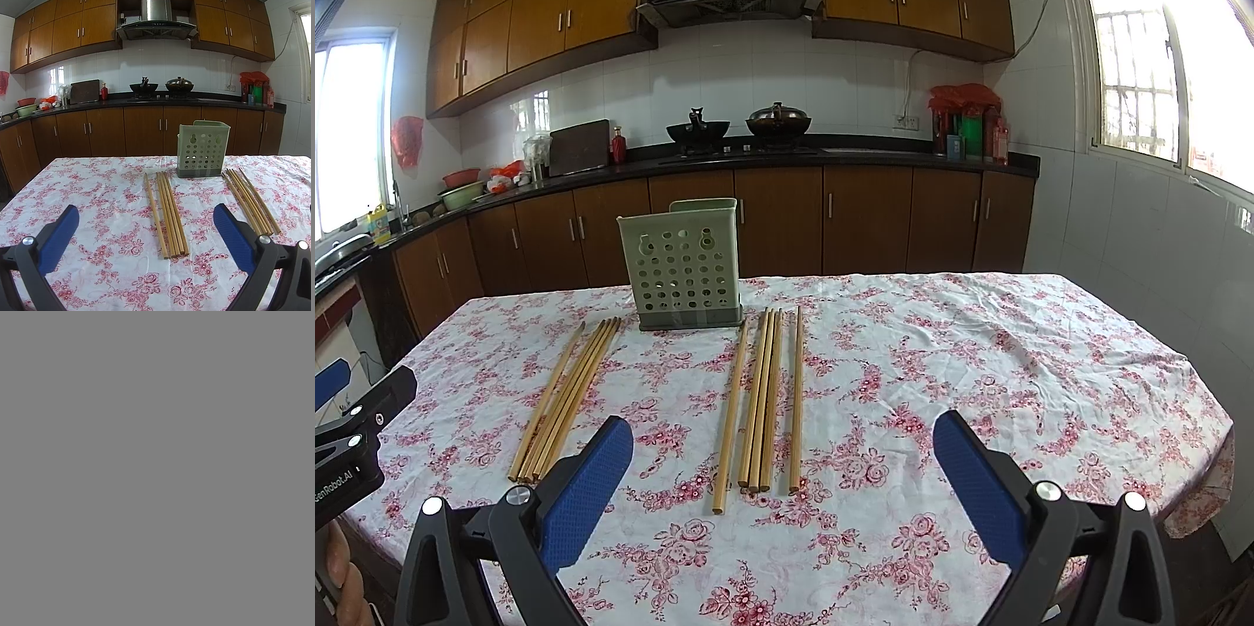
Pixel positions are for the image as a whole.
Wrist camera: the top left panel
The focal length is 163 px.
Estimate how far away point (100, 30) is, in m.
1.32
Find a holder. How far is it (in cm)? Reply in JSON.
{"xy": [202, 150], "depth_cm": 40.5}
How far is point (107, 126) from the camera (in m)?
1.58
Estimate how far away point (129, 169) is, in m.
0.49
